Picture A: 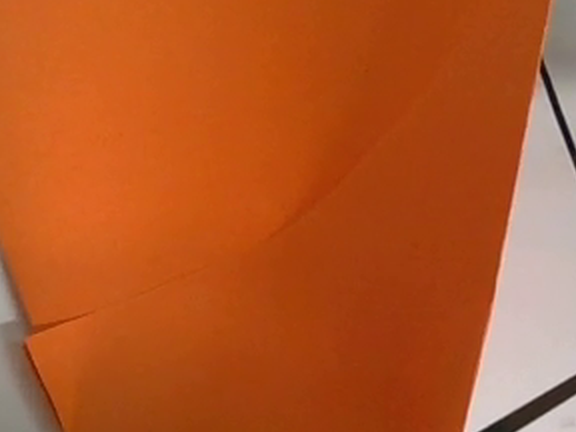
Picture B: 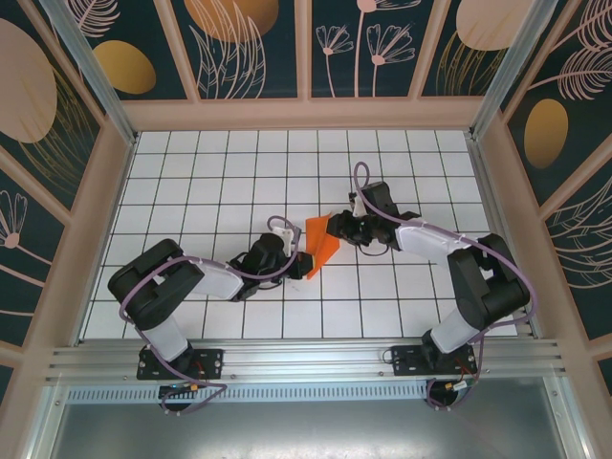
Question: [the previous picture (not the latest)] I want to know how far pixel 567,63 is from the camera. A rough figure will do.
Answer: 21 cm.

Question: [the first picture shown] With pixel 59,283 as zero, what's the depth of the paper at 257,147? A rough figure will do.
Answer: 2 cm.

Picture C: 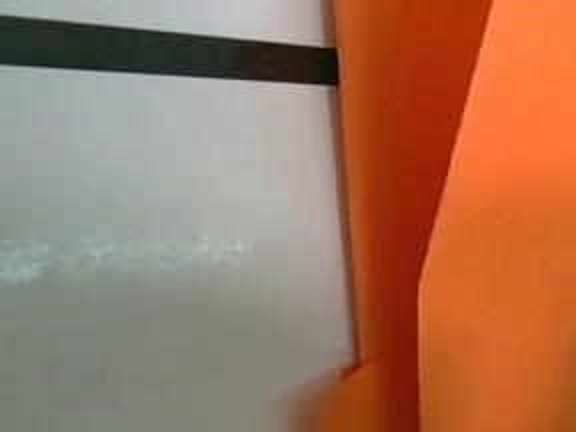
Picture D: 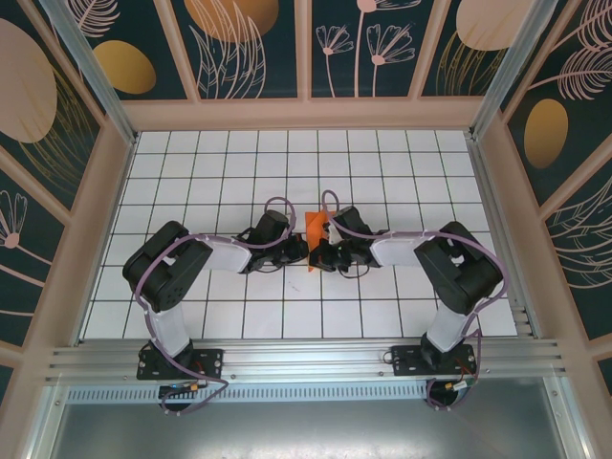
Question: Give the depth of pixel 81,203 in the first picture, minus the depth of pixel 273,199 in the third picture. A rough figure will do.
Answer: 4 cm.

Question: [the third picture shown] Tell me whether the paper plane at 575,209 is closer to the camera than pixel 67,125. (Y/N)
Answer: N.

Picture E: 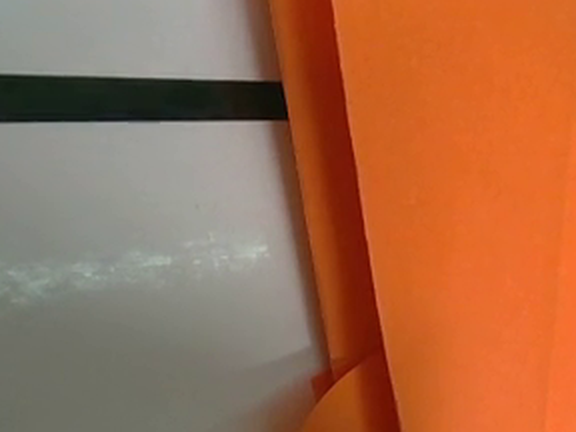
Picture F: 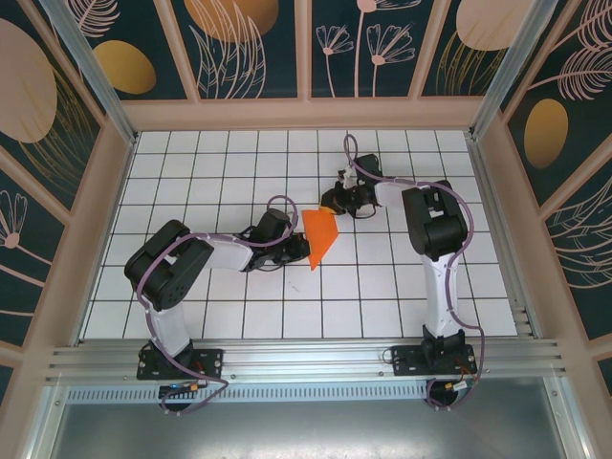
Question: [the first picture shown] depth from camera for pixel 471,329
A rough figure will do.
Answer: 13 cm.

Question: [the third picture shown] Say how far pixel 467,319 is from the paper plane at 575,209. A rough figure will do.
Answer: 2 cm.

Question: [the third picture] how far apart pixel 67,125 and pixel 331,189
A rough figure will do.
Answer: 3 cm.

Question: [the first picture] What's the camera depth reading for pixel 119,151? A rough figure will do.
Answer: 13 cm.

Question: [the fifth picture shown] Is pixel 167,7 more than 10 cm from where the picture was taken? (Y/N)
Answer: N.

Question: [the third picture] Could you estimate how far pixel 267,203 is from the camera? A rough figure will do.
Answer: 8 cm.

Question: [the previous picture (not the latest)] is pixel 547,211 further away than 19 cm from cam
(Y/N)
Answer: N.

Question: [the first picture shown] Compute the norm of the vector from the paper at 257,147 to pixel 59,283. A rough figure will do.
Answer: 4 cm.

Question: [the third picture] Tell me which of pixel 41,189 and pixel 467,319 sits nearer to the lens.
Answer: Pixel 41,189.

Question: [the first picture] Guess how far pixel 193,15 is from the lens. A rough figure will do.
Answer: 14 cm.

